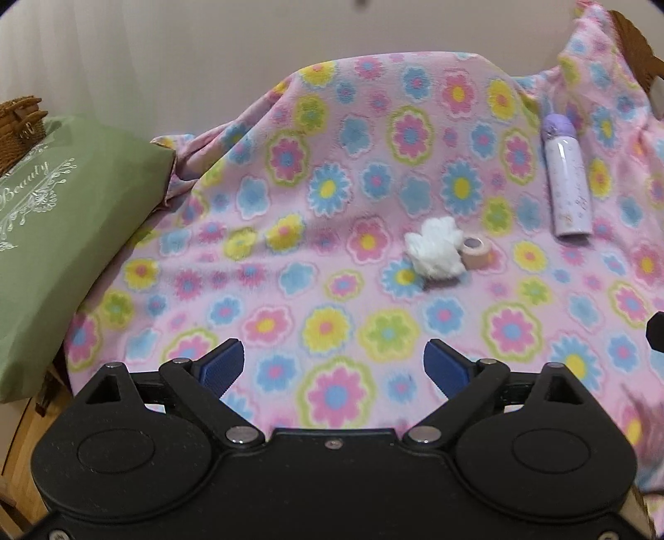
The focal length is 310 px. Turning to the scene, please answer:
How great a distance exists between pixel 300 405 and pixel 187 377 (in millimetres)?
190

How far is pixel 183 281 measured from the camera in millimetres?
378

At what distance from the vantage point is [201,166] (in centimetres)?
46.6

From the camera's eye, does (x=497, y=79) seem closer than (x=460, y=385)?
No

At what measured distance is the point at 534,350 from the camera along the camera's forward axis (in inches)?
9.76

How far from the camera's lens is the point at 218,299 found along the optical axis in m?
0.375

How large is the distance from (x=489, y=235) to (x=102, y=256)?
53.3 centimetres

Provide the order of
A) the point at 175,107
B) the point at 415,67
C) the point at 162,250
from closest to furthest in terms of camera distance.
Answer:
the point at 415,67
the point at 162,250
the point at 175,107

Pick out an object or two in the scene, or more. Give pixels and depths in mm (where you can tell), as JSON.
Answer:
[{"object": "lilac bottle", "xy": [566, 182], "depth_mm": 338}, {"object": "wicker basket", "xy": [20, 124]}, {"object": "beige tape roll", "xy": [477, 251], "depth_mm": 352}, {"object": "white fluffy tuft", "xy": [436, 246], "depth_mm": 332}]

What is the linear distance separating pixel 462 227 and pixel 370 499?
1.371 feet

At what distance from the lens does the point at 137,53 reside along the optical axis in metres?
0.365

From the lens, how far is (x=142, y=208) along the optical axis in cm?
40.3

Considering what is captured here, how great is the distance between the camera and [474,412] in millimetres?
67

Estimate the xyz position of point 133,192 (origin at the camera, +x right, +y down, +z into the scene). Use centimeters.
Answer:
(-29.7, -11.7, 37.4)

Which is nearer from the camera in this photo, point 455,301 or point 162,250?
point 455,301

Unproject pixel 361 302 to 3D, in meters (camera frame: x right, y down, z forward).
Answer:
(0.030, 0.036, 0.353)

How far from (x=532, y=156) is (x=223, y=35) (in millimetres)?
517

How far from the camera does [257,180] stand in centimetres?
43.9
